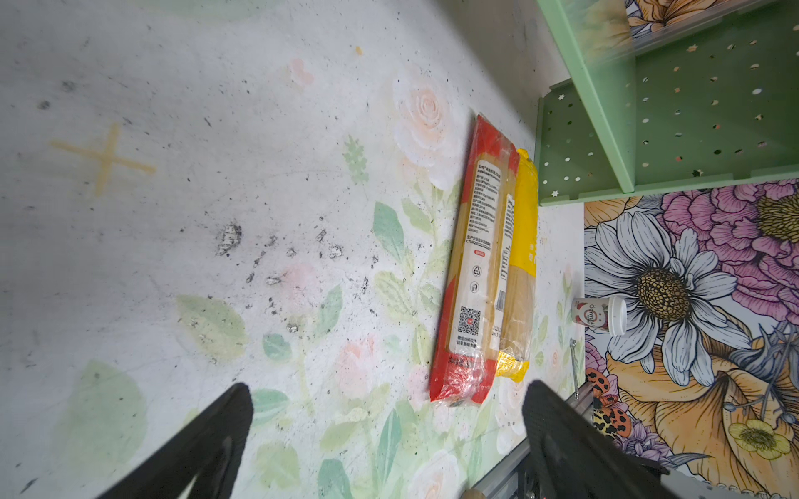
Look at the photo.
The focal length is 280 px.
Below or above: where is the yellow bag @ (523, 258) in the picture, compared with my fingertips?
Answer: above
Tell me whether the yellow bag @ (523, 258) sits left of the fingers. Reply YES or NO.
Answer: NO
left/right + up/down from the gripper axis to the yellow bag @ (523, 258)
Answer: 17.1 centimetres to the right, 8.9 centimetres down
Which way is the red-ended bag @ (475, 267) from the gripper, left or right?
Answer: right
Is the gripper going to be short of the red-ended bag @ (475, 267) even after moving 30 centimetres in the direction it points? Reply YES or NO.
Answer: NO
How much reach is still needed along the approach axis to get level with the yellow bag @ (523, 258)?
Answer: 24.2 centimetres
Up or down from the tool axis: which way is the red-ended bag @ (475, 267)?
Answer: down
